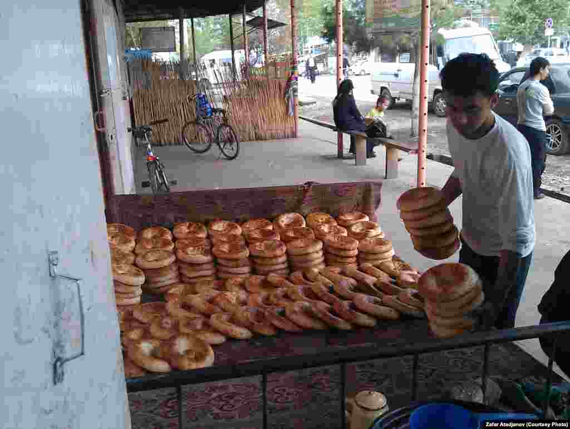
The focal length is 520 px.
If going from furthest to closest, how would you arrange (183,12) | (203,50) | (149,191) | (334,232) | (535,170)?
(203,50) → (183,12) → (149,191) → (535,170) → (334,232)

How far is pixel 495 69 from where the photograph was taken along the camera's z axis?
2.43 metres

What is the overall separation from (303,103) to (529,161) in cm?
2231

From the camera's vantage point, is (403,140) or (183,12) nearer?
(403,140)

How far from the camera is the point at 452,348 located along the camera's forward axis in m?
1.67

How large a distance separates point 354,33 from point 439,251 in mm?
21780

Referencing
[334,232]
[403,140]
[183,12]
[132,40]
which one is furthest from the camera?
[132,40]

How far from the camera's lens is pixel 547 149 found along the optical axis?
11.1m

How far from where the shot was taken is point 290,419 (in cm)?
238

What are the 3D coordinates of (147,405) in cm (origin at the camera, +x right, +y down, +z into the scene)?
(-65, 90, 244)

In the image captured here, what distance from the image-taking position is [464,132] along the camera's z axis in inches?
104

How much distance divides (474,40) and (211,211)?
16.3m

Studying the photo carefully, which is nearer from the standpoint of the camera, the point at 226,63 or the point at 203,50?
the point at 226,63

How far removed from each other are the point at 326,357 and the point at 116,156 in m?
5.69

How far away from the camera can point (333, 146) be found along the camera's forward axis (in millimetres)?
13117

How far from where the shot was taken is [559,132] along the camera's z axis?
10797 millimetres

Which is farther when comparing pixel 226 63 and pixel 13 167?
pixel 226 63

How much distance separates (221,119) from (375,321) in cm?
1070

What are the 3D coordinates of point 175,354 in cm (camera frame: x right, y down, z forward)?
(-58, 74, 273)

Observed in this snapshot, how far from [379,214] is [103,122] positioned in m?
3.88

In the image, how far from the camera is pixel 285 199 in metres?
4.68

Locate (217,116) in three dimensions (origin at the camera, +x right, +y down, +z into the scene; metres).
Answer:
(-1.70, -2.48, 13.09)

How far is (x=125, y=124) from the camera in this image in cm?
985
